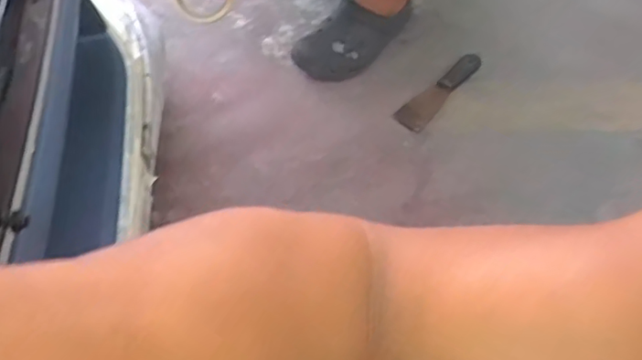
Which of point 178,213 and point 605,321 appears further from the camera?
point 178,213

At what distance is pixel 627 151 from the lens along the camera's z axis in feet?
2.952

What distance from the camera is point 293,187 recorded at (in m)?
0.870

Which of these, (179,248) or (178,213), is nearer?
(179,248)

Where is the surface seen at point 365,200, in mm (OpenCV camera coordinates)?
(67, 31, 874)

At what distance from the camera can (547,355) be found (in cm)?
22.2

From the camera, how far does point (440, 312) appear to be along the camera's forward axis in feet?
0.811

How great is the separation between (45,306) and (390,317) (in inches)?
5.59

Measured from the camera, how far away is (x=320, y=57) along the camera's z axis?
0.973m

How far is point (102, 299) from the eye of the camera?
184 millimetres

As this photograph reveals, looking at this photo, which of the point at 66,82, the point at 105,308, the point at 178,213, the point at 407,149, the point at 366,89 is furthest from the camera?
the point at 366,89

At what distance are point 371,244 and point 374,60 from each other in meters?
0.780

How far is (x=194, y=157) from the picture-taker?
88.6 centimetres

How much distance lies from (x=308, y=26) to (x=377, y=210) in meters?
0.412

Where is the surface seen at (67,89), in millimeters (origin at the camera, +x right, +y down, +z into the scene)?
(-212, -76, 486)

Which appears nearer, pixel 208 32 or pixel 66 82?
pixel 66 82

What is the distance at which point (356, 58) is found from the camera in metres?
0.989

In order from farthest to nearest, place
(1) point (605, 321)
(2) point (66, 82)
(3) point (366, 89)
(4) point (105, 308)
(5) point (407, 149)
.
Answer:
(3) point (366, 89), (5) point (407, 149), (2) point (66, 82), (1) point (605, 321), (4) point (105, 308)

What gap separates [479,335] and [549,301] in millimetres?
31

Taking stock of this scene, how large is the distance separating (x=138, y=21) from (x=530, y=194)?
63.3 cm

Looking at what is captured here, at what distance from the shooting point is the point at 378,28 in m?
1.051

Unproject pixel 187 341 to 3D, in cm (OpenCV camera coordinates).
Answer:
(-4.4, 5.4, 19.4)

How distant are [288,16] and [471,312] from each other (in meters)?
0.947
